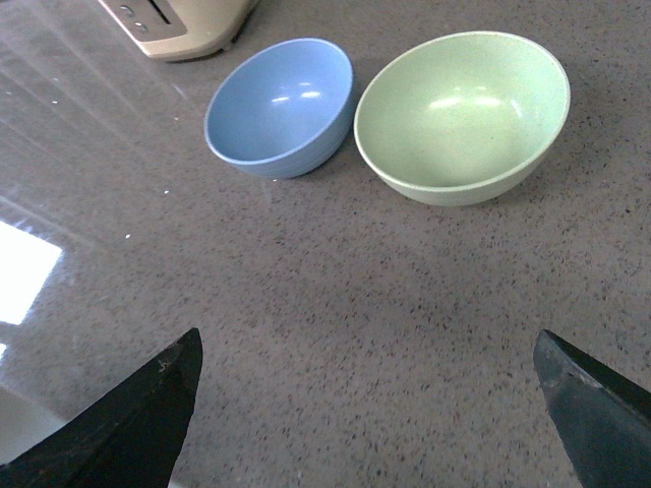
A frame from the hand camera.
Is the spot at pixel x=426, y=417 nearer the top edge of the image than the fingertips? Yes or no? No.
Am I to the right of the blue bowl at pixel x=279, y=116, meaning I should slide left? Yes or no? yes
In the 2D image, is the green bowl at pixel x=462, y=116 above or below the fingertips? In the 2D image, the green bowl at pixel x=462, y=116 is above the fingertips.
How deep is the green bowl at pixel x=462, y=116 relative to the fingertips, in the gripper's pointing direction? 249 millimeters.
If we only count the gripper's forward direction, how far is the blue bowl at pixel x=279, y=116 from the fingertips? Estimated 319 millimeters.
